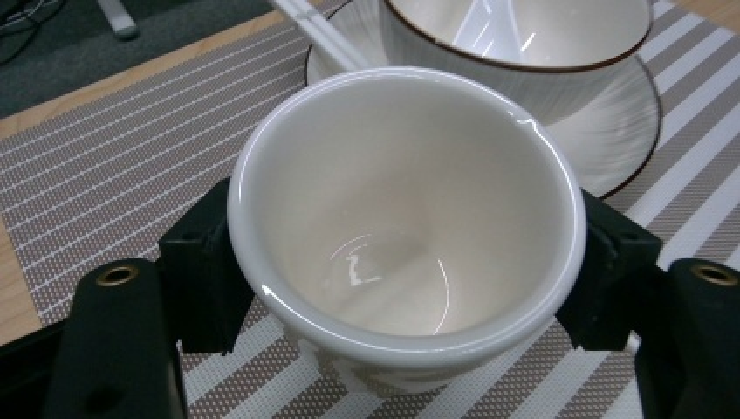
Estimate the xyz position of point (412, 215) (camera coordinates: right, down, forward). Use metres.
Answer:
(0.014, 0.002, 0.122)

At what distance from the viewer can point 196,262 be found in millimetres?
71

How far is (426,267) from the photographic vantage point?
12.3 centimetres

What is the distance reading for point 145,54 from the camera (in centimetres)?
127.8

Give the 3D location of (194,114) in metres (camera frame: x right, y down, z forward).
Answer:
(-0.104, -0.056, 0.223)

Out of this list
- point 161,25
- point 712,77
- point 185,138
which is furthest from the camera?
point 161,25

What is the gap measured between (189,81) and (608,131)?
0.246 meters

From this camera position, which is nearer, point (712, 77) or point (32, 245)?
point (32, 245)

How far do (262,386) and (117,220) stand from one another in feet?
0.362

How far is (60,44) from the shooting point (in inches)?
50.66

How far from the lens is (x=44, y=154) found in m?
0.205

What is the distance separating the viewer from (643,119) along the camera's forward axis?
0.617 ft

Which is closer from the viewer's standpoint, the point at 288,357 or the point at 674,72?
the point at 288,357

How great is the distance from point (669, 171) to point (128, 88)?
322 millimetres

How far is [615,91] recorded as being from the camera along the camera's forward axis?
20.7 cm

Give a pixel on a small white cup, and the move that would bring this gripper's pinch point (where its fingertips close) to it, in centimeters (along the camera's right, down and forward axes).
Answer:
(405,217), offset (0.7, 0.7, 1.5)

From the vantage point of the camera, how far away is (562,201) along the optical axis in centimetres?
8.1

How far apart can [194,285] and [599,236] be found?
8.2 cm
